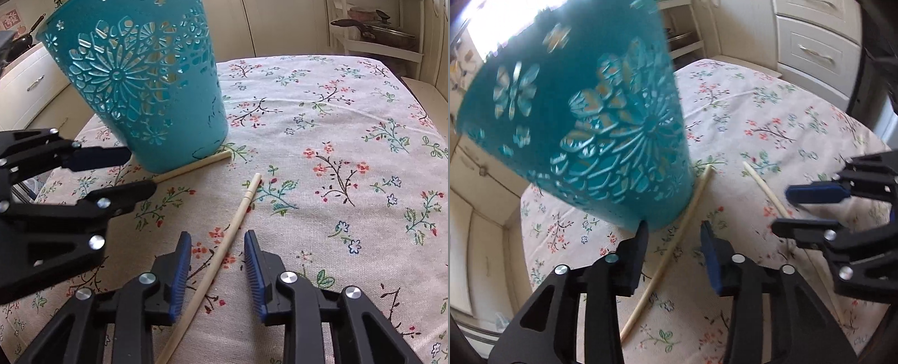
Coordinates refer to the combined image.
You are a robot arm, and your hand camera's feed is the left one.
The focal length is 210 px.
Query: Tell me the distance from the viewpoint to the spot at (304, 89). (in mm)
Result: It's 219 millimetres away.
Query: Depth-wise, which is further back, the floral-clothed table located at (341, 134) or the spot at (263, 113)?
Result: The spot at (263, 113), I'd say.
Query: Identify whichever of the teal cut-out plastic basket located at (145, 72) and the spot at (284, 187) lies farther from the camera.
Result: Looks like the spot at (284, 187).
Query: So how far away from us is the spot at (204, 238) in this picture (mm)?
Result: The camera is 139 millimetres from the spot at (204, 238).
